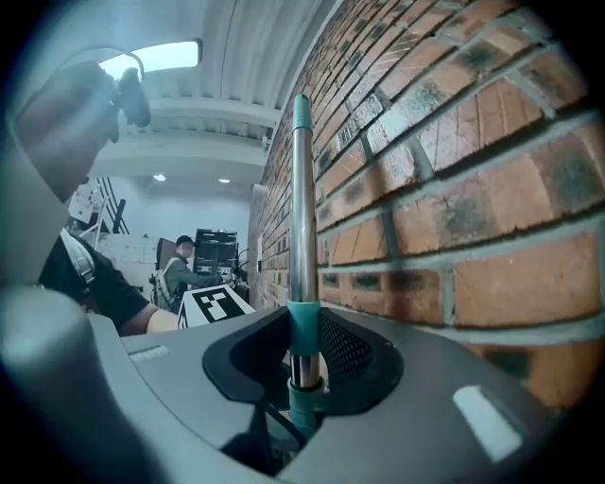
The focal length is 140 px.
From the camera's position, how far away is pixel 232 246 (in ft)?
15.07

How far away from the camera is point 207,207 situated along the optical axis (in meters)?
4.23

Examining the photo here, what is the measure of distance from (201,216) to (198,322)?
17.211 feet

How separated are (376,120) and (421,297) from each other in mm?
215

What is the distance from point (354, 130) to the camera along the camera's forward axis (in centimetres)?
18.7

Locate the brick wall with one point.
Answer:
(453,189)

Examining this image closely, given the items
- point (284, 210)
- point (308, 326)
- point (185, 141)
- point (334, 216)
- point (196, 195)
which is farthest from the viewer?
point (196, 195)

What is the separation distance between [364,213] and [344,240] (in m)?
0.05

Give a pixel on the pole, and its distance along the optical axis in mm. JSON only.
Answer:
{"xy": [302, 237], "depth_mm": 110}

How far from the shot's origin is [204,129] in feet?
4.15

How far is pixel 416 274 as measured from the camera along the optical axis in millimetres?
106

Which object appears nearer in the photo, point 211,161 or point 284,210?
point 284,210

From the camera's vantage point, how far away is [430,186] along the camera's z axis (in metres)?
0.10

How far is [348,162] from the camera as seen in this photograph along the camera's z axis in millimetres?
202

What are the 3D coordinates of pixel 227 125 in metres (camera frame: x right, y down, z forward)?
(-0.887, -1.348, 1.279)

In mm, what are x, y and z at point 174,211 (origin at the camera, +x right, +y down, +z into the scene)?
(-4250, -960, 3706)

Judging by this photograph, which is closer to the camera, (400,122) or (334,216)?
(400,122)

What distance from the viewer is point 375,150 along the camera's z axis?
5.97 inches
